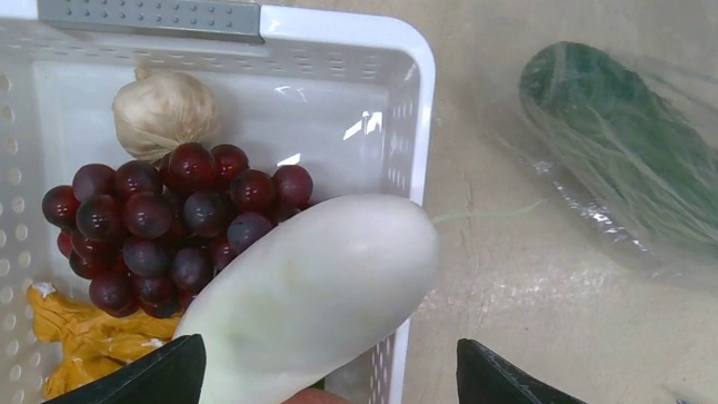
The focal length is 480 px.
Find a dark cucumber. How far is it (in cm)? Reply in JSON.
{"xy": [662, 179], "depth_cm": 26.6}
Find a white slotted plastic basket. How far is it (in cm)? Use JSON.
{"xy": [5, 69], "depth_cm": 23.1}
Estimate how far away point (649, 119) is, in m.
0.259
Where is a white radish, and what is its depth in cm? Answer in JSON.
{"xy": [321, 288], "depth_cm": 15.9}
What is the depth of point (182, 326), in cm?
19.0
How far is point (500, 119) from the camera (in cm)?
26.3
